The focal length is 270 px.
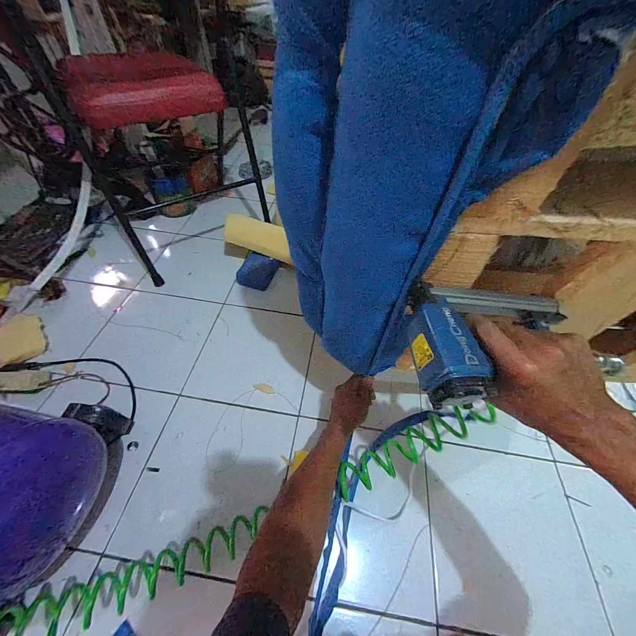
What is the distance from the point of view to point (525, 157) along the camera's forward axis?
0.201 m

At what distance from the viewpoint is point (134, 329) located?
768 mm

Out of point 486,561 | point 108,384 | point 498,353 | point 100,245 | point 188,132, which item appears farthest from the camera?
point 188,132

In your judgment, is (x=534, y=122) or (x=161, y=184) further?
(x=161, y=184)

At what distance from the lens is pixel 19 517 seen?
37.2cm

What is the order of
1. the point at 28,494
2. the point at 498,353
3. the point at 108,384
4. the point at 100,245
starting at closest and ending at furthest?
the point at 498,353 < the point at 28,494 < the point at 108,384 < the point at 100,245

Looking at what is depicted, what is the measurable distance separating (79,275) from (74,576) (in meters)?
0.778

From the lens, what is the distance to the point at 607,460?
0.709 feet

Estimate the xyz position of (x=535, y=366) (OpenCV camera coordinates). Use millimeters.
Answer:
(178, 39, 221)

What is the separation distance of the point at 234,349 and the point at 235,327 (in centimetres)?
7.2

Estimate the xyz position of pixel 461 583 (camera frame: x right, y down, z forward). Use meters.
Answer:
(0.256, 0.471, 0.480)

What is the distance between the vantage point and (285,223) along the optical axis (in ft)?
1.231

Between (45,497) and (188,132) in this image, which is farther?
(188,132)

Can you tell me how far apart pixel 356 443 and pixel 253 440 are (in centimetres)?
23.4

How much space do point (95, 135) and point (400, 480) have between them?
1.434 meters

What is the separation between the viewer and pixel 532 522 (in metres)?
0.547

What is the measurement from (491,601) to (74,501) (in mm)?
720

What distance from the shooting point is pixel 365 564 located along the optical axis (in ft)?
1.594

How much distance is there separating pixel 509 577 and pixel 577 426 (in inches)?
19.01

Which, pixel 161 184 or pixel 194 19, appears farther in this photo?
pixel 194 19

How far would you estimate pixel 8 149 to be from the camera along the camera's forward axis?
89.3cm

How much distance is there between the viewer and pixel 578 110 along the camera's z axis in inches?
6.80

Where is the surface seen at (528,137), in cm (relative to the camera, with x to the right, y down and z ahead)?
(14.9, -12.8, 19.2)
